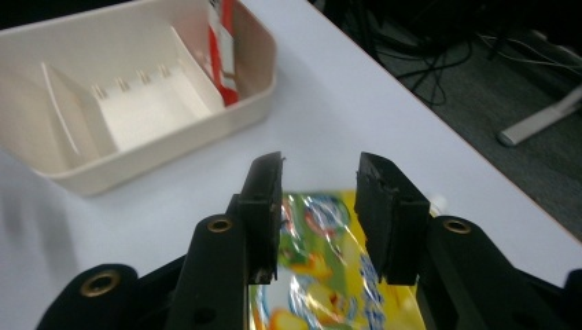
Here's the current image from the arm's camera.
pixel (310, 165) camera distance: 31.8 centimeters
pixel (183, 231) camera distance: 26.8 centimeters
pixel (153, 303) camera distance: 6.2 centimeters
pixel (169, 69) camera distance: 36.8 centimeters
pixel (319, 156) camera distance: 32.6 centimeters
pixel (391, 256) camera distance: 7.6 centimeters
